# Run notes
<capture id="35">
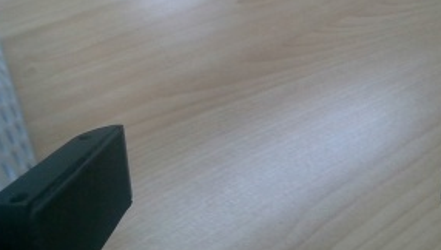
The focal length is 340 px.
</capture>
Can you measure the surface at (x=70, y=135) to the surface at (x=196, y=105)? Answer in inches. 3.1 inches.
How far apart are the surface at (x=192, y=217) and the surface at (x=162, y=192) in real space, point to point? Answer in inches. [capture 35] 0.9 inches.
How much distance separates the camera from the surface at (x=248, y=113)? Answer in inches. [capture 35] 8.3 inches.
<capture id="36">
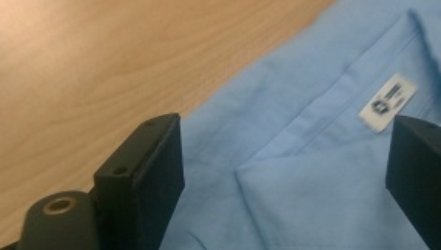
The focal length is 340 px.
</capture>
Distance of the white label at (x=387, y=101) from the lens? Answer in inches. 5.6 inches.
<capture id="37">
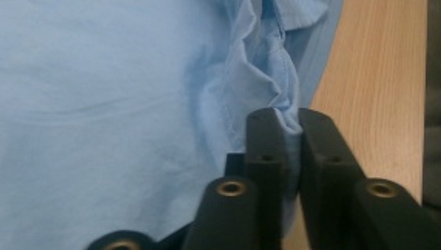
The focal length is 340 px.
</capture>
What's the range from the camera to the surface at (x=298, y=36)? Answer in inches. 6.5 inches.
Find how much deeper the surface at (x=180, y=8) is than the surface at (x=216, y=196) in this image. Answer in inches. 4.3 inches.
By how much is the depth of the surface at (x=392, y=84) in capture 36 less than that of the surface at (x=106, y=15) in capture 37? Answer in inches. 1.1 inches.
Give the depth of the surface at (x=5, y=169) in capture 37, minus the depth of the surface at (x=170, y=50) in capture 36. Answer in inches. -1.6 inches.
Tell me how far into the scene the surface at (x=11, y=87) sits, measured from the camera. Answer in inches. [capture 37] 6.1 inches.
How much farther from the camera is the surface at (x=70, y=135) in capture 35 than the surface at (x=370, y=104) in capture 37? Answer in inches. 2.5 inches.
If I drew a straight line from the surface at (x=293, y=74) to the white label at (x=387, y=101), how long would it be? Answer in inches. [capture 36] 1.7 inches.
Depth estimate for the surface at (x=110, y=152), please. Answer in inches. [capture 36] 5.8 inches.
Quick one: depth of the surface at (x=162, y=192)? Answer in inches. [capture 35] 7.5 inches.
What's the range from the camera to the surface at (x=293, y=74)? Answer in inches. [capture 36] 5.9 inches.
